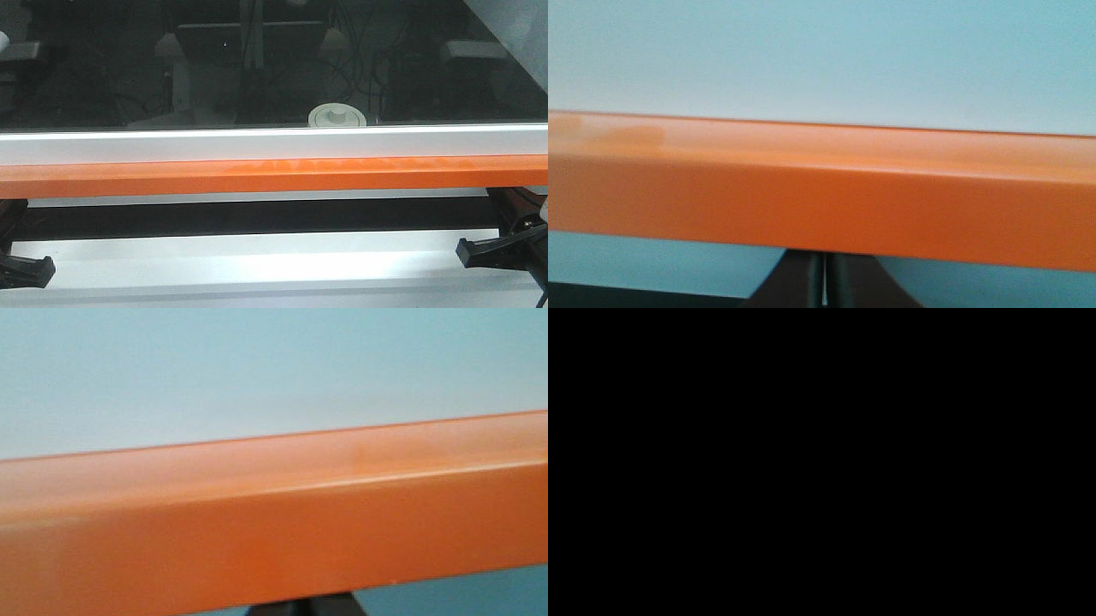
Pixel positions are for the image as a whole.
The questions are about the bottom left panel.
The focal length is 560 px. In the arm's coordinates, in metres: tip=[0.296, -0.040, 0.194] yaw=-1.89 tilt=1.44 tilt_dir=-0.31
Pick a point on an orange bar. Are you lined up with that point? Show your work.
Orange bar: pixel (291, 538)
Spot straight below the gripper: (302, 597)
Gap right in the picture ≈ -0.003 m
Gap up in the picture ≈ -0.015 m (measured in the arm's xy plane; from this camera angle, the point appears above the landing spot)
Picture right, in the arm's axes = (cos(yaw), sin(yaw)) = (cos(-1.89), sin(-1.89)) = (-0.314, -0.949)
Picture up, in the arm's axes = (-sin(yaw), cos(yaw)) = (0.949, -0.314)
Move = gap right × picture right + gap up × picture up = -0.003 × (-0.314, -0.949) + (-0.015) × (0.949, -0.314) = (-0.013, 0.008) m
Target = tip + move = (0.296, -0.040) + (-0.013, 0.008) = (0.283, -0.032) m
Distance to move = √((-0.013)² + 0.008²) = 0.015 m
Lined up (within 0.02 m)? 0.015 < 0.02, so yes
